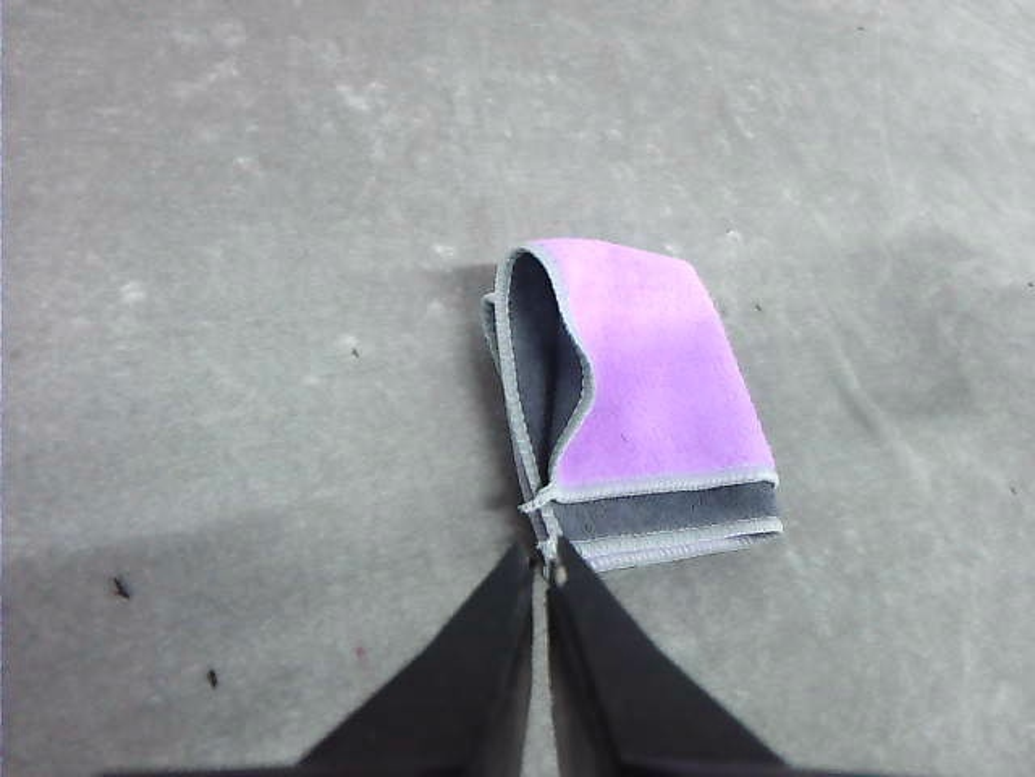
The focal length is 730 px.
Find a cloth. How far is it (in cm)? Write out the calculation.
Pixel: (644, 460)
Edge pixels: (597, 241), (664, 558)
Span in pixels = √((664 − 597)² + (558 − 241)²) = 324 px
Physical span ≈ 13.6 cm
Depth = focal length × physical span ÷ span in pixels = 730 × 13.6 ÷ 324 = 30.6 cm
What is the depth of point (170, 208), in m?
0.293
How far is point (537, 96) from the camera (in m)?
0.407
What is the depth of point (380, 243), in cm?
32.2
